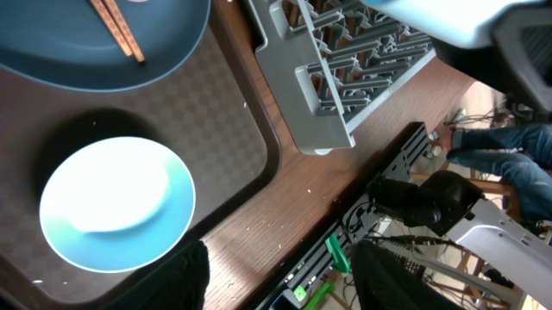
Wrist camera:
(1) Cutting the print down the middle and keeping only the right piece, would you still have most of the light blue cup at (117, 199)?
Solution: no
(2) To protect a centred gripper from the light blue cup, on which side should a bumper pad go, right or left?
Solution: left
